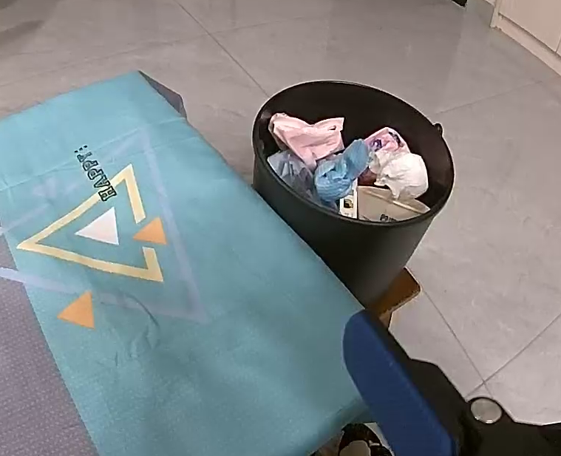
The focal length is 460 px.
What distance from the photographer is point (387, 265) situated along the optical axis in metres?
0.449

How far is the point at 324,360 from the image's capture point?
1.057 feet

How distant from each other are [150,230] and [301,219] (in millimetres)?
137

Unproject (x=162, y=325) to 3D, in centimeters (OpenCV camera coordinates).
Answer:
(-8.6, 7.4, 33.0)

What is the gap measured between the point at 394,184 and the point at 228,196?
0.169m

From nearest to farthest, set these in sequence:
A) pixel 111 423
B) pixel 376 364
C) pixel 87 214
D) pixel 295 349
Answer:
1. pixel 376 364
2. pixel 111 423
3. pixel 295 349
4. pixel 87 214

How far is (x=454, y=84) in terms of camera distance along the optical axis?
125.1cm

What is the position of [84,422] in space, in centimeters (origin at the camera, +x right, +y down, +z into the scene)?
(-12.9, 14.1, 27.9)

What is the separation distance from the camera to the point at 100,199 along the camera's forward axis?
41.4 cm

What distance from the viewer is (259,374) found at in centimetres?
31.1

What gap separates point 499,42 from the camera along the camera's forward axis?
151.6 centimetres

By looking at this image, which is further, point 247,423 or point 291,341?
point 291,341

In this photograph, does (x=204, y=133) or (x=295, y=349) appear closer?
(x=295, y=349)

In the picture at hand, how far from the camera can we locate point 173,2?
142.7 cm

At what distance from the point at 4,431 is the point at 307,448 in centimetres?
21.5

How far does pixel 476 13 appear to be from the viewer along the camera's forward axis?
5.398ft

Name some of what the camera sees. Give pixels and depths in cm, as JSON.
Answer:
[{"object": "black round bin", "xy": [368, 245], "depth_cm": 41.3}]

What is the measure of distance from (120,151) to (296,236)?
0.699 ft
